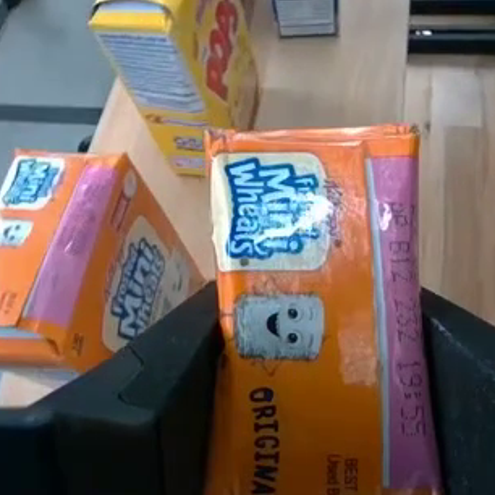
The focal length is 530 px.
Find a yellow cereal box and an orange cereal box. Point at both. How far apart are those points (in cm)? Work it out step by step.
Yellow cereal box: pixel (167, 18), depth ≈ 20.5 cm
Orange cereal box: pixel (322, 411), depth ≈ 8.0 cm
Difference in the image plane ≈ 11.8 cm
Depth difference = 20.5 - 8.0 = 12.5 cm
Straight-line distance = sqrt(difference in the image plane^2 + depth difference^2) = sqrt(11.8^2 + 12.5^2) = 17.2 cm
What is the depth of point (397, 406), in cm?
8.0
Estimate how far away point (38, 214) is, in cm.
16.6
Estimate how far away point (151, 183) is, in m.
0.32
